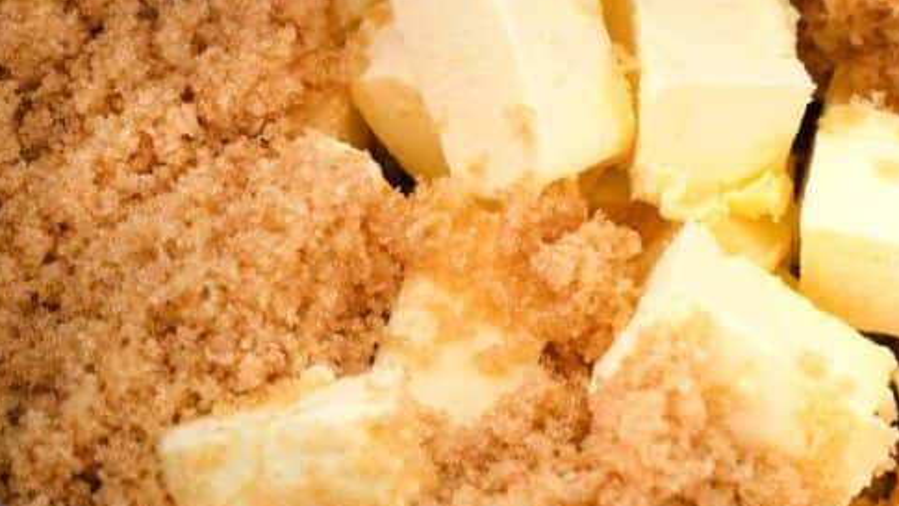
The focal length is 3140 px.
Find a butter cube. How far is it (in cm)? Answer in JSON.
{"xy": [772, 366], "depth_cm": 38.2}
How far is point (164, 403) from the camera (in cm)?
38.3
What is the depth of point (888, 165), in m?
0.404
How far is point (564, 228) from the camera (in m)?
0.405
